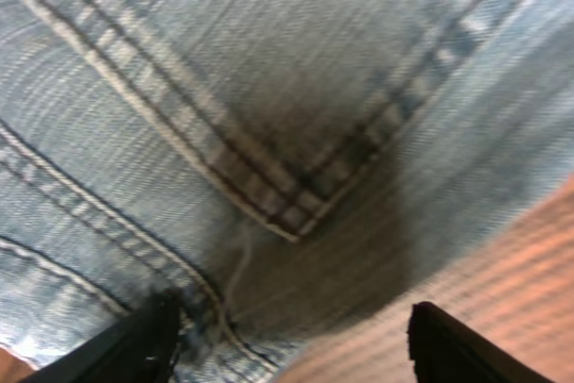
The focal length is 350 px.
<question>Give the lateral move that would center the gripper on the thick stitched denim located at column 123, row 177. I need it in centimetres.</question>
<answer>left: 4.9</answer>
<question>How much up or down, in end-effector terms, separates the jaws' aim from the thick stitched denim located at column 123, row 177? I need it in centimetres.</question>
<answer>up: 3.3</answer>
<question>In the direction the fingers point, how far is the thick stitched denim located at column 123, row 177 ahead of the jaws? I need it in centimetres. Just the number.</question>
<answer>1.9</answer>
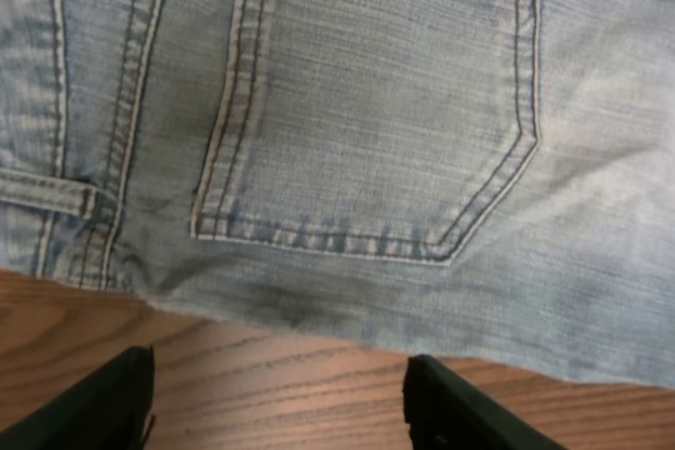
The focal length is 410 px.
<question>Give the lateral move that would center the gripper on the stitched back pocket located at column 374, row 136. I need it in centimetres.</question>
<answer>right: 3.8</answer>
<question>How much up or down, in end-effector terms, separates the jaws' aim from the stitched back pocket located at column 374, row 136? I need it in centimetres.</question>
<answer>up: 3.1</answer>
<question>In the direction the fingers point, how far is the stitched back pocket located at column 374, row 136 ahead of the jaws? I need it in centimetres. Just the number.</question>
<answer>9.7</answer>
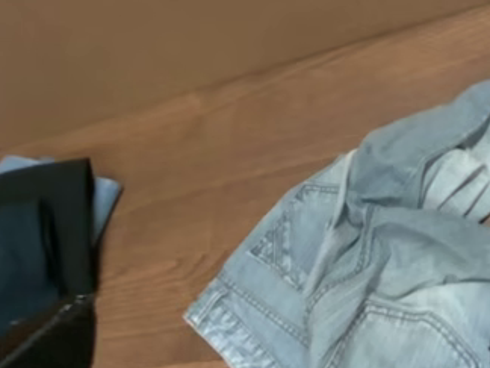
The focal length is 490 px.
<question>Give the lateral move that would center the gripper on the thick stitched denim located at column 345, row 312. I need it in centimetres.</question>
<answer>right: 4.1</answer>
<question>In the direction the fingers point, how far is the thick stitched denim located at column 345, row 312 ahead of the jaws? I need it in centimetres. Just the number.</question>
<answer>25.3</answer>
